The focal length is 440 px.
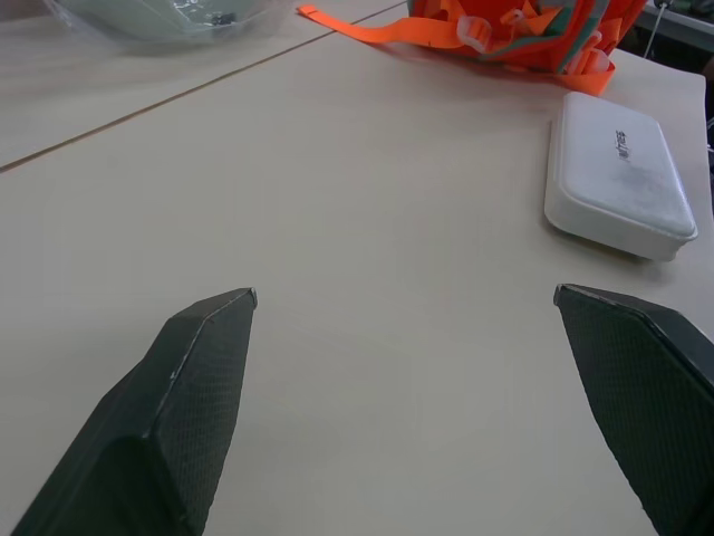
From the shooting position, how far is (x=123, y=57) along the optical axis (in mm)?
313

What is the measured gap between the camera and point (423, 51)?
427 millimetres

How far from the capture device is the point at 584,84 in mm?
430

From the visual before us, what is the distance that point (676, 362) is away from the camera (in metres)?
0.064

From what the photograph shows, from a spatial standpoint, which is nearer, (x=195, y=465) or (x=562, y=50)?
(x=195, y=465)

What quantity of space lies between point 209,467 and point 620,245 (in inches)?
10.27

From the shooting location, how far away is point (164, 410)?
0.192 ft

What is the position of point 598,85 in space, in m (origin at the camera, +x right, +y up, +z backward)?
(0.239, 0.182, -0.430)

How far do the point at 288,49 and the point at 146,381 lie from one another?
1.238 feet

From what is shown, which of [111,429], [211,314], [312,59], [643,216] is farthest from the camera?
[312,59]

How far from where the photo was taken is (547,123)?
368mm

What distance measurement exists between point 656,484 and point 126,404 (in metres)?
0.080

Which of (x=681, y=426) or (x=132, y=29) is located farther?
(x=132, y=29)

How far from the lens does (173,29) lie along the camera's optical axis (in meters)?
0.336

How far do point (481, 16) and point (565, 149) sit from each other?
19.9 centimetres

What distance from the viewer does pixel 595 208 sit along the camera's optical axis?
24.9 centimetres

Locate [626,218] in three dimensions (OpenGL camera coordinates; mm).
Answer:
(154, 29, -249)

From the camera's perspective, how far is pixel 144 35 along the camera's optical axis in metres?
0.331

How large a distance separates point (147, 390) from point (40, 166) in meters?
0.226

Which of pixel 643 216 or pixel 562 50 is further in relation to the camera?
pixel 562 50

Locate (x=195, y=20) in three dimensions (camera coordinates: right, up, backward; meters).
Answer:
(-0.126, 0.195, -0.340)

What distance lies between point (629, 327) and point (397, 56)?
0.395m

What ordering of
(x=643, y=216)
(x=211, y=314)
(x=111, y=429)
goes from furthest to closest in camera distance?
(x=643, y=216)
(x=211, y=314)
(x=111, y=429)
